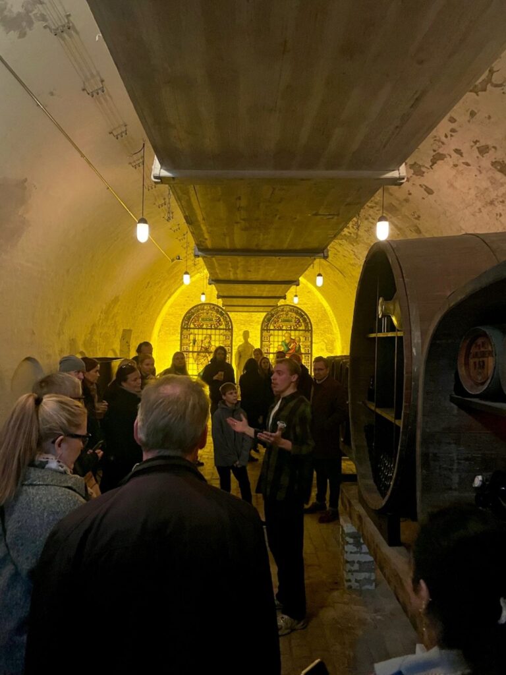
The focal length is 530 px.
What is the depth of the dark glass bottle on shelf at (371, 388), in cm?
372.5
